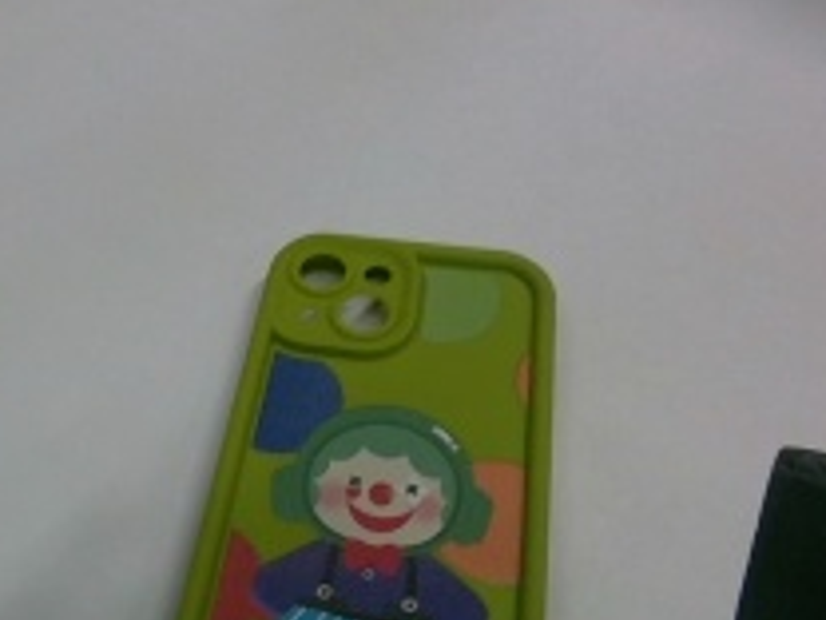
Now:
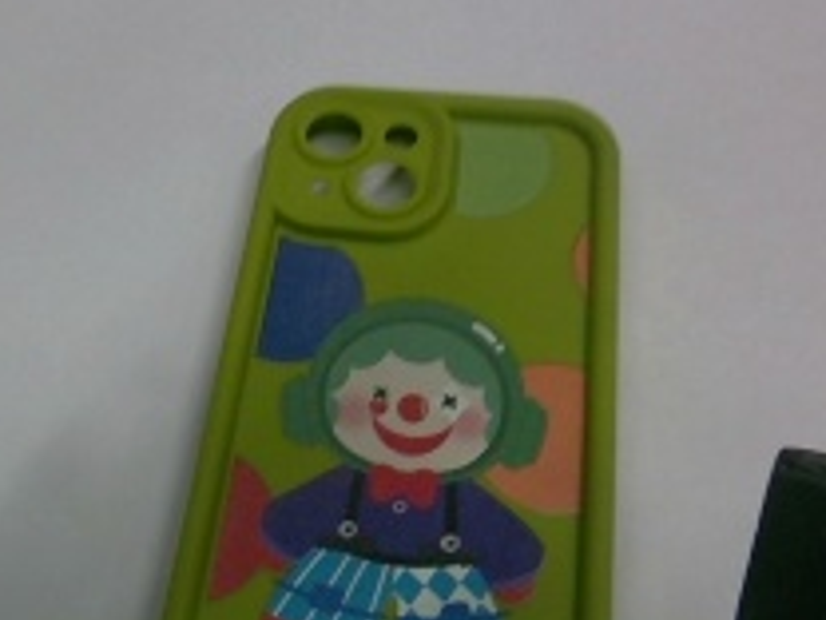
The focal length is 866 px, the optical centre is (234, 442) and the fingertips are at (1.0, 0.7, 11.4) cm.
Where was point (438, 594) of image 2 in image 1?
out of view
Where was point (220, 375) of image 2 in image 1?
[220, 462]
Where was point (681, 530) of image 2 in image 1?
[605, 603]
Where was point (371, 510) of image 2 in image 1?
[344, 576]
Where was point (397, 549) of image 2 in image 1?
[365, 609]
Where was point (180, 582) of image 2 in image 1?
out of view
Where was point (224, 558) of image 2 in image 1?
[219, 612]
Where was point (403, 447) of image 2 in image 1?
[372, 525]
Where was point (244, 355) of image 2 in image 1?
[241, 447]
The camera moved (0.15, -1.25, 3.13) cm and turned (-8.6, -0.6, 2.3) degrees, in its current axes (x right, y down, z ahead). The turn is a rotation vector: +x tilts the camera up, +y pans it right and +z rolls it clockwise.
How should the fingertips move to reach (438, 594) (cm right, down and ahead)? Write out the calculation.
Same point in image 1: out of view, so can't triangulate
Estimated depth ≈ 14.8 cm
Right of the camera = (x − centre x) × depth / focal length = (438 − 234) × 14.8 / 866 = 3.5 cm
Down from the camera = (y − centre y) × depth / focal length = (594 − 442) × 14.8 / 866 = 2.6 cm
Offset = (right, down, depth) − fingertips = (3.5, 2.6, 14.8) − (1.0, 0.7, 11.4) = (2.5, 1.9, 3.4) cm
Between the fingers? no
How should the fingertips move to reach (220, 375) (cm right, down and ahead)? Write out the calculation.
Same point in image 1: (220, 462)
Lens distortion: small
Without the rotation = (220, 462) rotated by (8.6, 0.6, -2.3) degrees = (227, 332)
Parallax in y = 332 − 375 = -43 px
Pixels from centre = 332 − 442 = -110 px
Depth = (focal length × move down − pixels from centre × move ahead) / parallax = (866 × (-1.25) − (-110) × 3.13) / (-43) = (-1082.5 − (-344.3)) / (-43) = -738.2 / (-43) = 17.2 cm
Right of the camera = (x − centre x) × depth / focal length = (220 − 234) × 17.2 / 866 = -0.3 cm
Down from the camera = (y − centre y) × depth / focal length = (375 − 442) × 17.2 / 866 = -1.3 cm
Offset = (right, down, depth) − fingertips = (-0.3, -1.3, 17.2) − (1.0, 0.7, 11.4) = (-1.3, -2.0, 5.8) cm
Between the fingers? no
